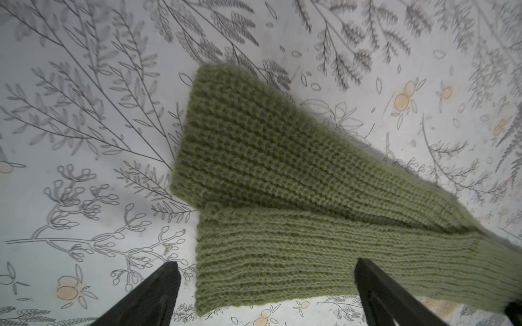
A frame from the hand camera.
**Question:** how far left or right do the fingers have to go to be in line with the olive-green knitted scarf at (287,191)
**Answer:** right by 0.6 inches

**Question:** How far forward, along the gripper's axis, is the olive-green knitted scarf at (287,191) from the tips of the jaws?
**Answer:** about 1.6 inches

**Question:** In the end effector frame, what up/down move lines me up with the olive-green knitted scarf at (287,191)?
**Answer:** up by 0.7 inches

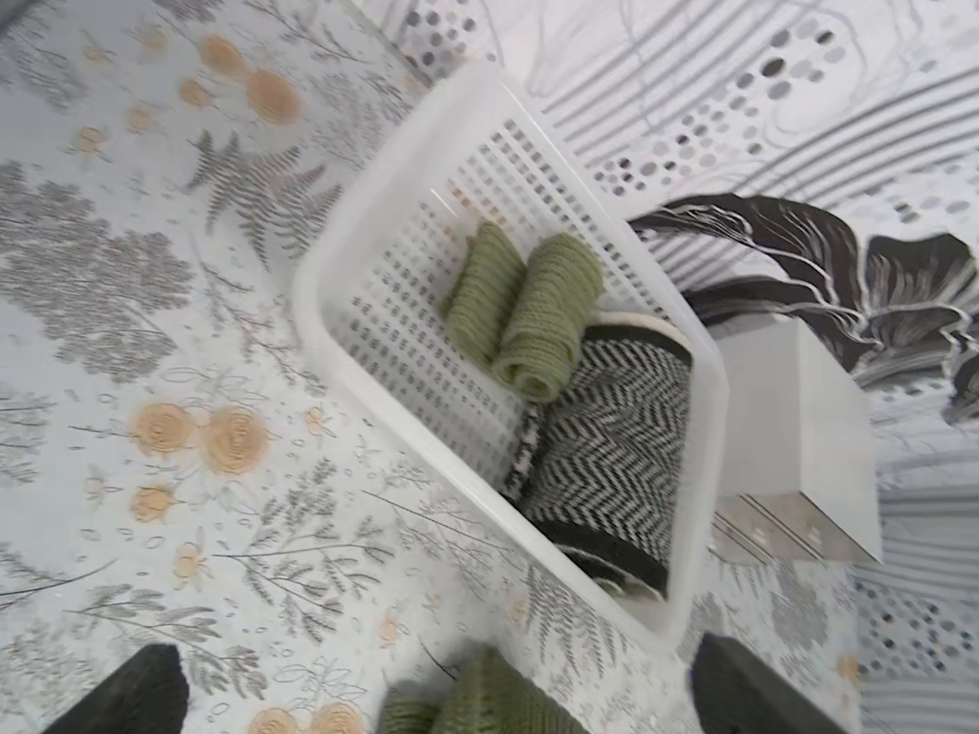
**Question:** how far left or right do the fingers have to go to be in line with the black-and-white zigzag knit roll at (591,484)
**Answer:** right by 4.5 inches

**Question:** How far forward, along the gripper's axis, is the olive-green knitted scarf at (496,720) from the tips of the jaws?
**Answer:** about 6.1 inches

**Question:** In the end effector frame, what up/down move lines me up with the white perforated basket at (471,163)?
**Answer:** up by 1.0 inches

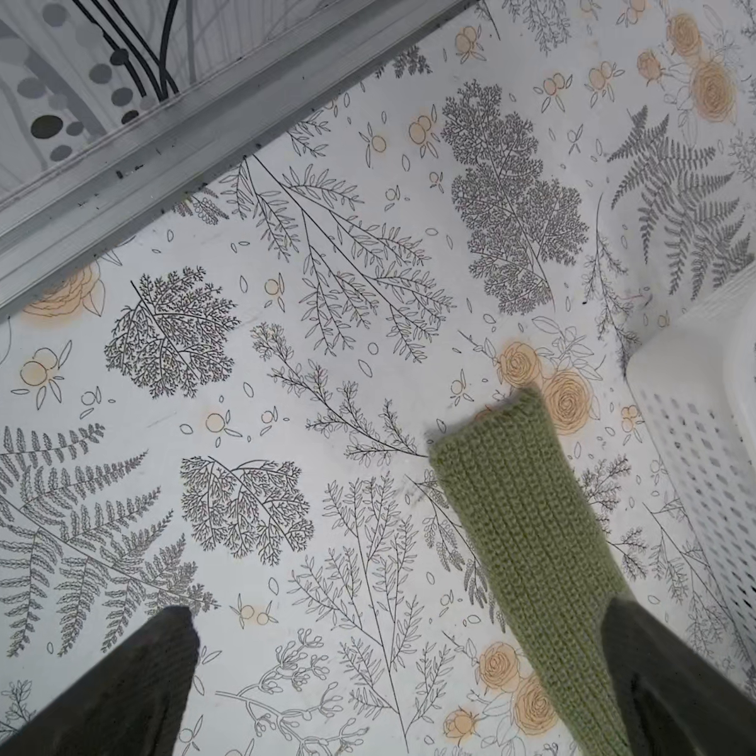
**Question:** how far left or right do the fingers have to go to be in line with the fabric at (500,465)
**Answer:** right by 2.6 inches

**Question:** How far forward, along the gripper's axis, is the fabric at (500,465) from the tips of the jaws?
**Answer:** about 5.7 inches

